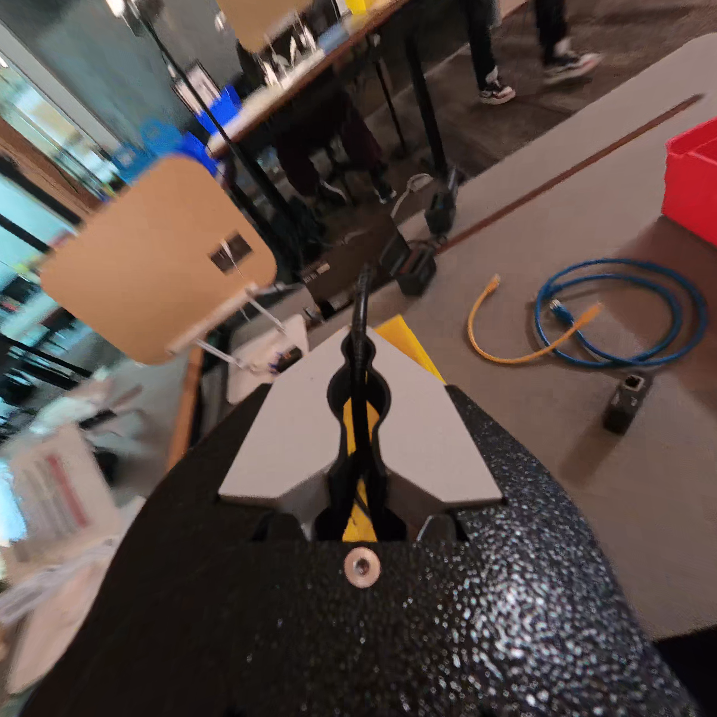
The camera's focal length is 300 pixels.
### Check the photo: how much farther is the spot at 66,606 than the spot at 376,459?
0.35 m

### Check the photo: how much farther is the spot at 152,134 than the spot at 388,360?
1.82 m

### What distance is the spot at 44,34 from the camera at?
2.43 m

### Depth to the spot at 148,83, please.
2.75 m

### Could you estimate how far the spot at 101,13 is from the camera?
2.43 m

